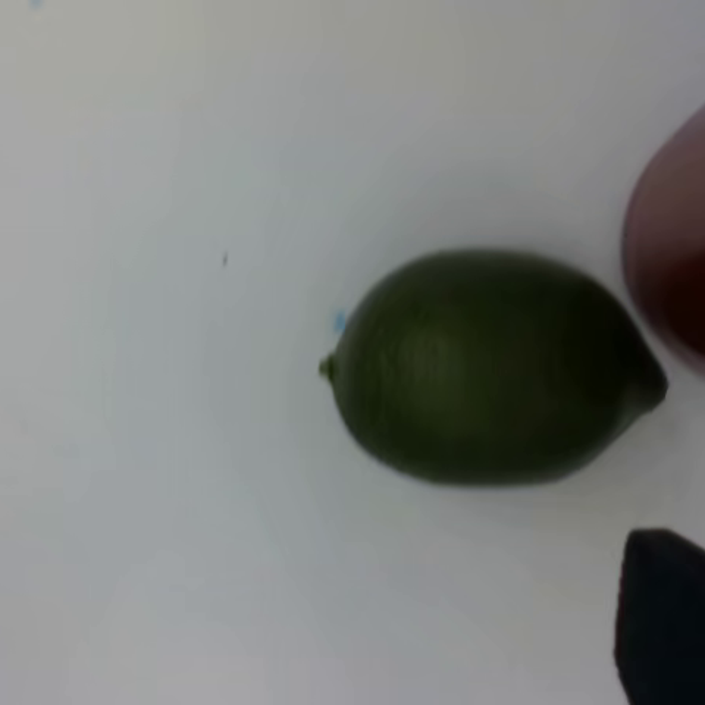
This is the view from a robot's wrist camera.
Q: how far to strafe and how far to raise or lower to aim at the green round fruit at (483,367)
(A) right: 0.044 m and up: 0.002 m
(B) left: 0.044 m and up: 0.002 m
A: A
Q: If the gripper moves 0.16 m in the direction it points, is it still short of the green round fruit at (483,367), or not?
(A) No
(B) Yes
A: A
